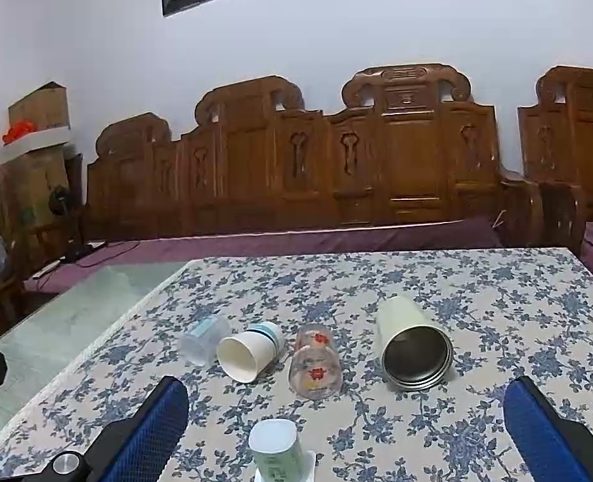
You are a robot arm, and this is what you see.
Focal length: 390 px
front-most of the point at (x=437, y=56), the point at (x=264, y=409) = the point at (x=264, y=409)
nearest to cam (the point at (x=366, y=225)|the point at (x=200, y=375)) = the point at (x=200, y=375)
the point at (x=371, y=278) depth = 80 cm
distant one of the point at (x=285, y=235), the point at (x=95, y=25) = the point at (x=95, y=25)
distance from the point at (x=264, y=409) to the point at (x=371, y=278) = 41 cm
